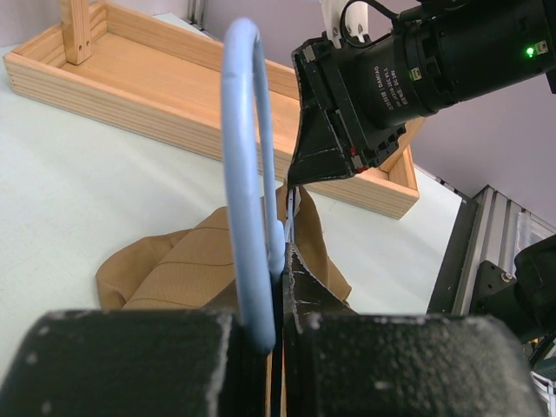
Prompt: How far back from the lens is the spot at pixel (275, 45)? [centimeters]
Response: 72.7 cm

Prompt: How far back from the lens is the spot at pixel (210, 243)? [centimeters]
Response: 32.4 cm

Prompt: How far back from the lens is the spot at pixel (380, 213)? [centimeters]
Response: 52.0 cm

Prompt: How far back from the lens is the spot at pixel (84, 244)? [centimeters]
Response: 35.2 cm

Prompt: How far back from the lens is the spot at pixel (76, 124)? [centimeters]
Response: 44.9 cm

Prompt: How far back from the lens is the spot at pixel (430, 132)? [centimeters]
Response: 65.5 cm

